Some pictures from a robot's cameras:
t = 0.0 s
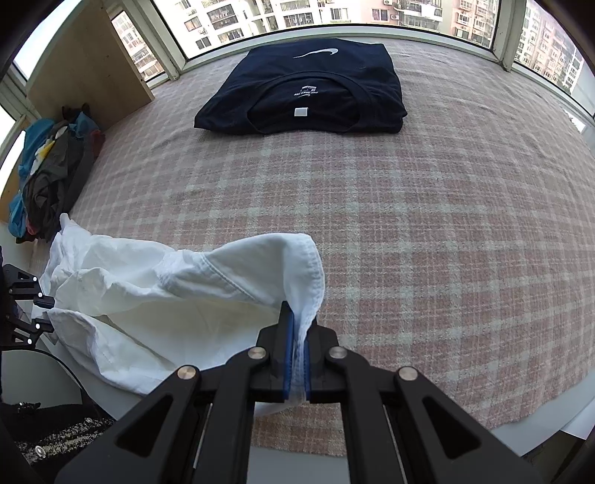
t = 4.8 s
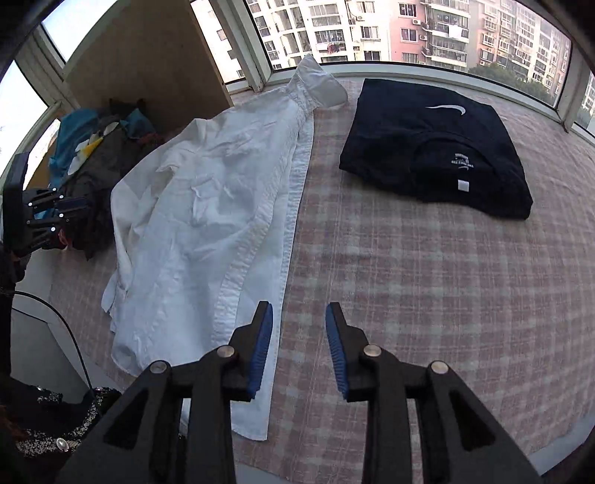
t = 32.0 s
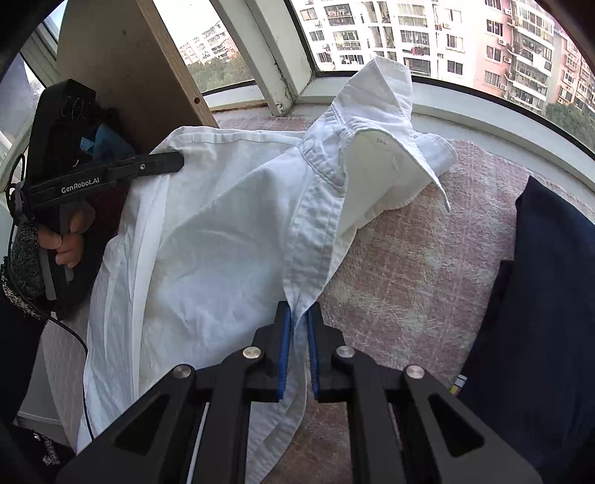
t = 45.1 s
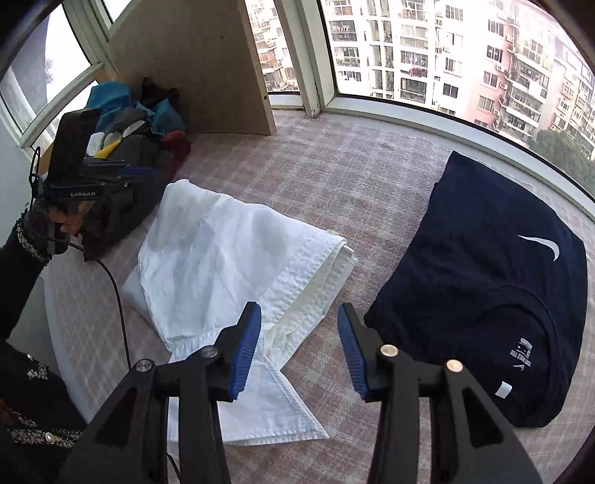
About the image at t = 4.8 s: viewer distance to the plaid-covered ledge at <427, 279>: 207 millimetres.
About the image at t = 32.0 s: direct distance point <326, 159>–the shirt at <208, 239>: 93 millimetres.
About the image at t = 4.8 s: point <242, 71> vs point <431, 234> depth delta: 199 millimetres.
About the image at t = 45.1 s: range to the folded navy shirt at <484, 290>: 151 millimetres.
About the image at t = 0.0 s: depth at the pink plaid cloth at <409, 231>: 190 millimetres.
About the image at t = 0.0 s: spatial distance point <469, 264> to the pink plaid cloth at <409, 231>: 69 millimetres.
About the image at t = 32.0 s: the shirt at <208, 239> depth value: 149 millimetres.
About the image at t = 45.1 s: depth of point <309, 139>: 339 millimetres.
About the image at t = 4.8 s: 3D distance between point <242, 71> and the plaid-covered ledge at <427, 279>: 577 millimetres.
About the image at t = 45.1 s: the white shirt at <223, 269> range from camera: 203 millimetres.
